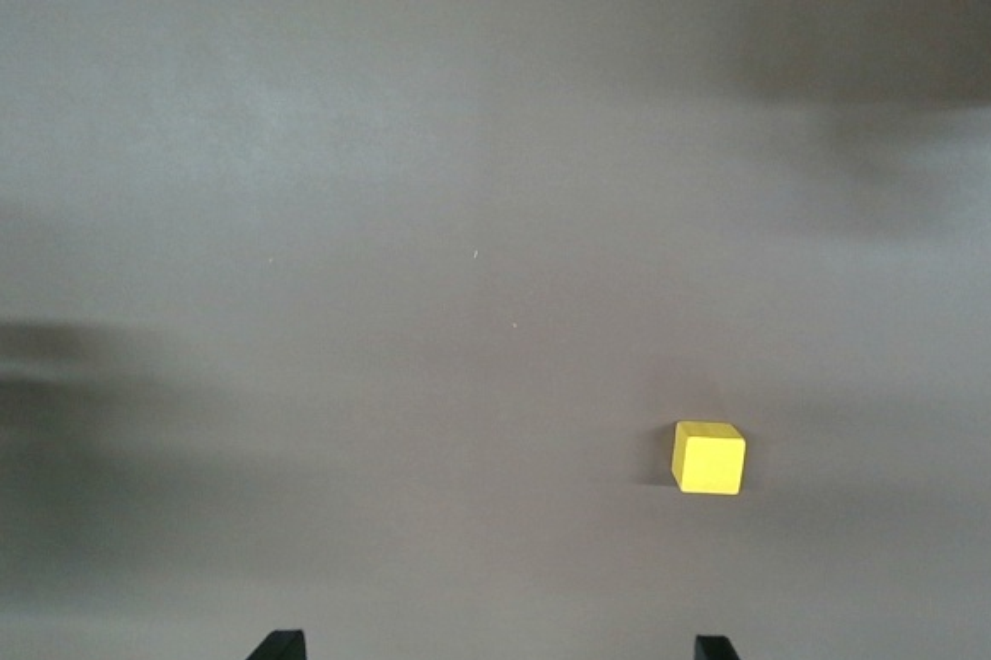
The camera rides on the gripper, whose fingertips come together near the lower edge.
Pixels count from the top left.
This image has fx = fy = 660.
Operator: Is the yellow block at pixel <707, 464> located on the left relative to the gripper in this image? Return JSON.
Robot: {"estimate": false}
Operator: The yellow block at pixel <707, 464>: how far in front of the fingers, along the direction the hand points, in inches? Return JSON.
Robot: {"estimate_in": 15.1}
